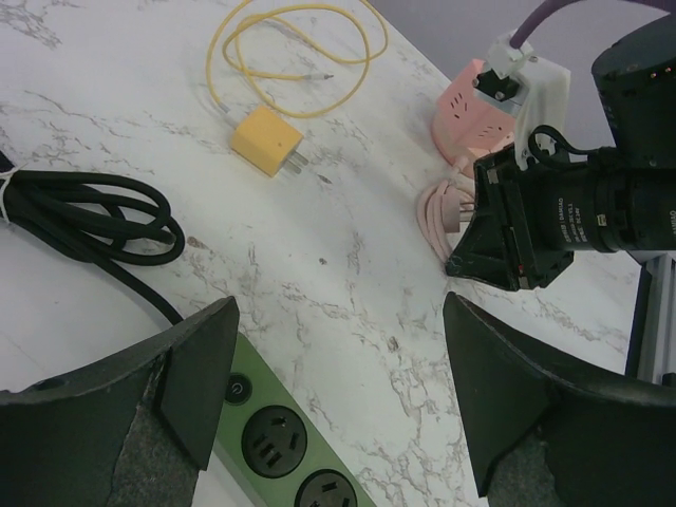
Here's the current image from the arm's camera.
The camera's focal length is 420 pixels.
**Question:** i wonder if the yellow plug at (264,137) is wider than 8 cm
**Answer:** Nope.

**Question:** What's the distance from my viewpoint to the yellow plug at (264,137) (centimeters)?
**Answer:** 31.8 cm.

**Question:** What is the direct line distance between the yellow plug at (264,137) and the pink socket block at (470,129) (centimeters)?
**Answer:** 20.3 cm.

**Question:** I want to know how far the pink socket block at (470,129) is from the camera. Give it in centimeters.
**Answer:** 39.9 cm.

